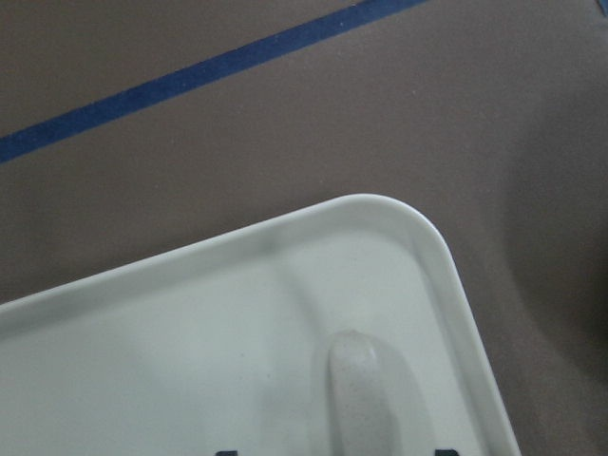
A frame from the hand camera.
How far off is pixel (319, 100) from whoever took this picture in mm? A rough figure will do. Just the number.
183

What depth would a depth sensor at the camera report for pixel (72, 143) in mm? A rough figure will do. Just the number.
178

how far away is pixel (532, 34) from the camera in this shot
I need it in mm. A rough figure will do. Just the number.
189

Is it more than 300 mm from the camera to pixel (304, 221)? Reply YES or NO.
NO

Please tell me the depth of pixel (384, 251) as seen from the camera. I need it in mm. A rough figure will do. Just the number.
175

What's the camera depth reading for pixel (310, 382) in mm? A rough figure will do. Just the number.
169

